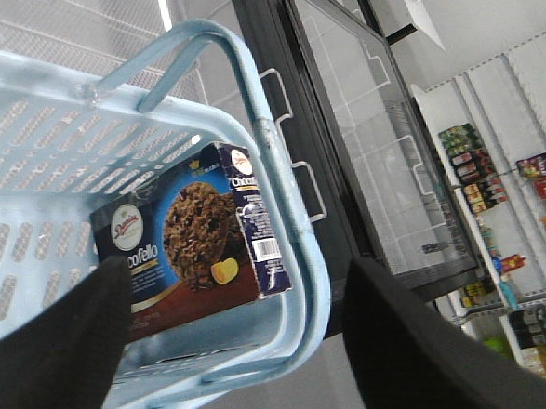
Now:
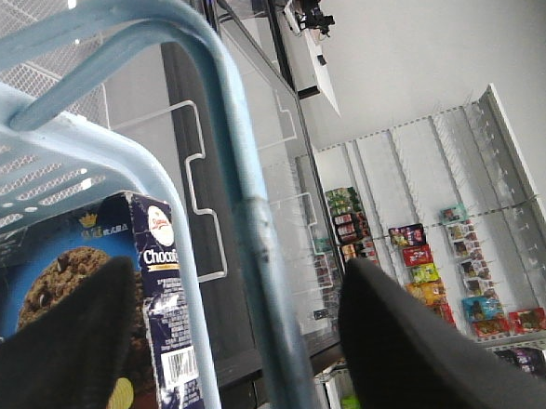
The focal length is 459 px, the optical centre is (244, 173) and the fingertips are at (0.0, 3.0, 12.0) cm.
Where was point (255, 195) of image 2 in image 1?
[261, 117]
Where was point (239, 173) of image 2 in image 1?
[253, 108]
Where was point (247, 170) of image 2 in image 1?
[256, 105]
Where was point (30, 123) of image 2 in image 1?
[149, 106]
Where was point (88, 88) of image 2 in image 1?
[179, 77]
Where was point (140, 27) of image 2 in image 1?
[198, 37]
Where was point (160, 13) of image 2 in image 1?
[204, 29]
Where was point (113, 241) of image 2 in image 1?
[212, 175]
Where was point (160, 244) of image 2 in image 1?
[242, 173]
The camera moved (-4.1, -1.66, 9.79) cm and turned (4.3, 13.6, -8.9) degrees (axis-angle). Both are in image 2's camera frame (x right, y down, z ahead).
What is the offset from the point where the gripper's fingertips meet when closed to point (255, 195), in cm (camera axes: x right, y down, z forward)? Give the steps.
Same point in image 1: (261, 117)
Lens distortion: small
Without the rotation = (261, 117) rotated by (-4.3, -13.6, 8.9) degrees = (157, 146)
Shift in x = 157 - 255 = -98 px
Pixels from centre = 157 - 244 = -87 px
Depth = (focal length * move right - pixels from centre * move ahead) / shift = (459 * (-4.1) - (-87) * 9.79) / (-98) = (-1881.9 - (-851.73)) / (-98) = -1030.17 / (-98) = 10.5 cm
Right of the camera = (x - centre x) * depth / focal length = (255 - 244) * 10.5 / 459 = 0.3 cm
Down from the camera = (y - centre y) * depth / focal length = (195 - 173) * 10.5 / 459 = 0.5 cm
Offset = (right, down, depth) - fingertips = (0.3, 0.5, 10.5) - (0.0, 3.0, 12.0) = (0.3, -2.5, -1.5) cm
Between the fingers? no
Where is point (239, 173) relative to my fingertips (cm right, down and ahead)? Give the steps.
Same point in image 1: (253, 108)
Lens distortion: small
Without the rotation = (253, 108) rotated by (-4.3, -13.6, 8.9) degrees = (151, 135)
Shift in x = 151 - 239 = -88 px
Pixels from centre = 151 - 244 = -93 px
Depth = (focal length * move right - pixels from centre * move ahead) / shift = (459 * (-4.1) - (-93) * 9.79) / (-88) = (-1881.9 - (-910.47)) / (-88) = -971.43 / (-88) = 11.0 cm
Right of the camera = (x - centre x) * depth / focal length = (239 - 244) * 11.0 / 459 = -0.1 cm
Down from the camera = (y - centre y) * depth / focal length = (173 - 173) * 11.0 / 459 = 0.0 cm
Offset = (right, down, depth) - fingertips = (-0.1, 0.0, 11.0) - (0.0, 3.0, 12.0) = (-0.1, -3.0, -1.0) cm
Between the fingers? no
